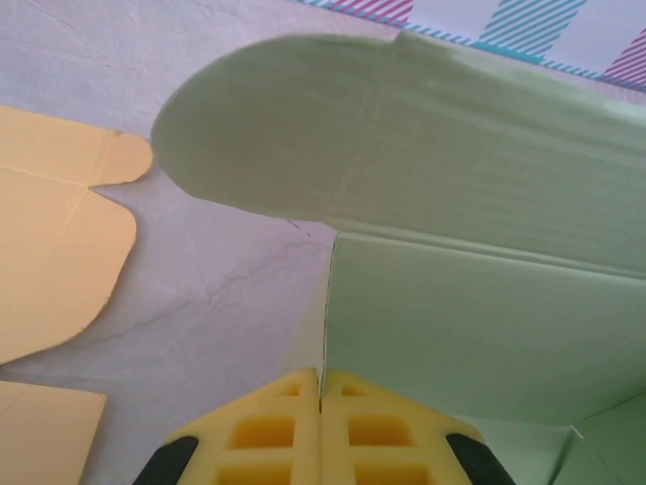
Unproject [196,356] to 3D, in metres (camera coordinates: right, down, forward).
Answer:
(-0.056, 0.052, 0.183)

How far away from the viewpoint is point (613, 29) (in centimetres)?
43.6

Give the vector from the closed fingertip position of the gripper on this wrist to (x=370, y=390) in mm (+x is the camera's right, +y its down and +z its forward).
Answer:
(10, -6, -13)

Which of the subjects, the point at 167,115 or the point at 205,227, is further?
the point at 205,227

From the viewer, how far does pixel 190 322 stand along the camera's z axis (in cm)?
19.0

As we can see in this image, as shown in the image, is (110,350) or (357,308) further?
(110,350)

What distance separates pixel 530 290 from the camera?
0.340ft

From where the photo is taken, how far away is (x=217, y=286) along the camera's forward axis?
0.667ft

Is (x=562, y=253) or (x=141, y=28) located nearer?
(x=562, y=253)

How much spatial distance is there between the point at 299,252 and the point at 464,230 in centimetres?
14.7

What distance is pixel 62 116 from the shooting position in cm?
23.5

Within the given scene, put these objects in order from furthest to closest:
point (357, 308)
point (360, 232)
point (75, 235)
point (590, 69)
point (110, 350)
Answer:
point (590, 69) → point (75, 235) → point (110, 350) → point (357, 308) → point (360, 232)

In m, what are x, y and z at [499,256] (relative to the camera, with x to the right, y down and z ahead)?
(0.043, 0.003, 0.093)

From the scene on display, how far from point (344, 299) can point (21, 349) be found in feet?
0.476

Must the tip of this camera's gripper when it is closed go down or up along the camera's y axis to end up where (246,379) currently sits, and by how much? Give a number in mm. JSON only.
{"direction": "down", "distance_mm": 27}

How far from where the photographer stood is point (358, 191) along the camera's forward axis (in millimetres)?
76

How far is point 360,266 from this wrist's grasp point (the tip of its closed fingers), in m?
0.032

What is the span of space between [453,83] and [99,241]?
18.8cm

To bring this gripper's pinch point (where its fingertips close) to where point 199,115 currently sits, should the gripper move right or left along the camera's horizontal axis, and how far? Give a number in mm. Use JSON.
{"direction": "left", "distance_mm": 19}

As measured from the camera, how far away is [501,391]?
14.8 centimetres

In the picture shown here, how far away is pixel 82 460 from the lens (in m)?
0.149

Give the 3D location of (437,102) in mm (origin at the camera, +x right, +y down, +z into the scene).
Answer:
(19, -22, 62)

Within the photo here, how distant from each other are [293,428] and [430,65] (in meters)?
0.063

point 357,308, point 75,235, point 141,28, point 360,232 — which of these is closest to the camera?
point 360,232

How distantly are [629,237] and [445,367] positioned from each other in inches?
2.80

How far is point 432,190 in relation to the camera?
0.076 metres

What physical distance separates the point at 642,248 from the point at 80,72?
306 millimetres
